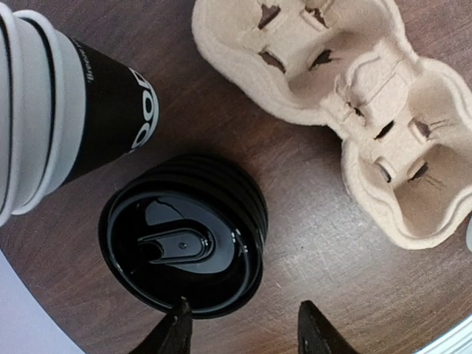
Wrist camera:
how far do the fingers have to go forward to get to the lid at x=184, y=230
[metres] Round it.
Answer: 0.04 metres
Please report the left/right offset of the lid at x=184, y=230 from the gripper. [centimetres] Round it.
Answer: Left by 3 centimetres
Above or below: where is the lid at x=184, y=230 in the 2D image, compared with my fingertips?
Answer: Above
